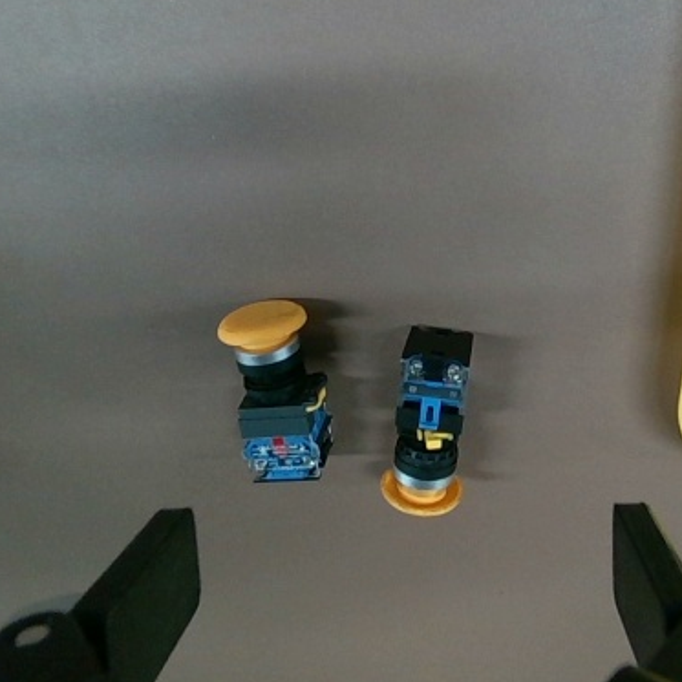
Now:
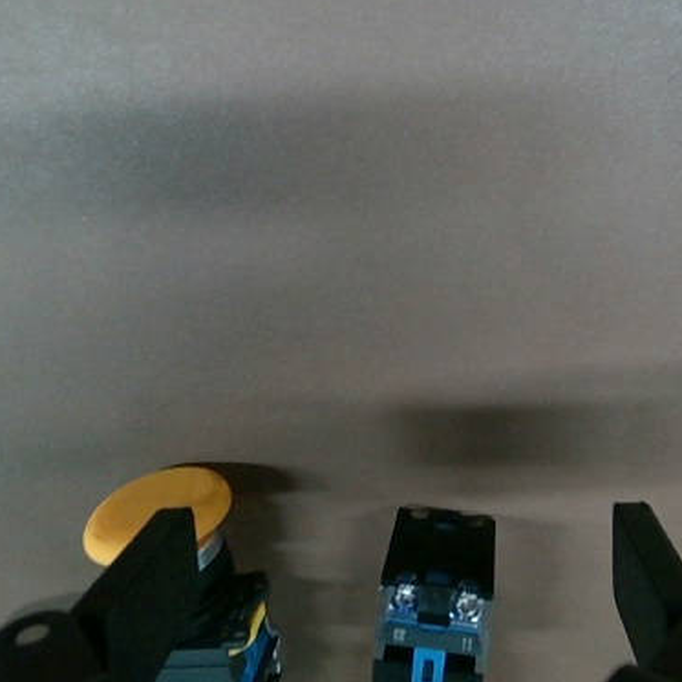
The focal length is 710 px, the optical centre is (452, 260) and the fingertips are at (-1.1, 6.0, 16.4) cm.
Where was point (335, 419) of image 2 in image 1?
[371, 269]
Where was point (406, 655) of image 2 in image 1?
[417, 404]
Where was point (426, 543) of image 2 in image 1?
[429, 342]
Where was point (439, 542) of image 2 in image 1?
[437, 342]
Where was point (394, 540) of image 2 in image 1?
[408, 342]
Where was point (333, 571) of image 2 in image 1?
[370, 371]
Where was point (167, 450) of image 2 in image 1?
[261, 291]
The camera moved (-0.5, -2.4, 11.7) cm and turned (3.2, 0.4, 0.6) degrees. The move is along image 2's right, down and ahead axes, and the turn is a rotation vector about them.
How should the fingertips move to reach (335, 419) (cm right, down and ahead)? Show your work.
Match in image 1: (371, 269)
Lens distortion: small
With the camera's turn undone = (371, 269) rotated by (-3.2, -0.4, -0.6) degrees = (366, 310)
Shift in y = 310 − 419 = -109 px
Pixels from centre = 310 − 260 = 50 px
Depth = (focal length × move down − pixels from centre × move ahead) / shift = (710 × (-2.4) − 50 × 11.7) / (-109) = (-1704 − 585) / (-109) = -2289 / (-109) = 21.0 cm
Right of the camera = (x − centre x) × depth / focal length = (335 − 452) × 21.0 / 710 = -3.5 cm
Down from the camera = (y − centre y) × depth / focal length = (419 − 260) × 21.0 / 710 = 4.7 cm
Offset = (right, down, depth) − fingertips = (-3.5, 4.7, 21.0) − (-1.1, 6.0, 16.4) = (-2.4, -1.3, 4.6) cm
Would closing now pinch that exact spot? no
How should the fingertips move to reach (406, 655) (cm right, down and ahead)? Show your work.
Match in image 1: (417, 404)
Lens distortion: small
With the camera's turn undone = (417, 404) rotated by (-3.2, -0.4, -0.6) degrees = (413, 446)
Shift in y = 446 − 655 = -209 px
Pixels from centre = 446 − 260 = 186 px
Depth = (focal length × move down − pixels from centre × move ahead) / shift = (710 × (-2.4) − 186 × 11.7) / (-209) = (-1704 − 2176.2) / (-209) = -3880.2 / (-209) = 18.6 cm
Right of the camera = (x − centre x) × depth / focal length = (406 − 452) × 18.6 / 710 = -1.2 cm
Down from the camera = (y − centre y) × depth / focal length = (655 − 260) × 18.6 / 710 = 10.3 cm
Offset = (right, down, depth) − fingertips = (-1.2, 10.3, 18.6) − (-1.1, 6.0, 16.4) = (-0.1, 4.3, 2.2) cm
Would closing now pinch that exact spot? no
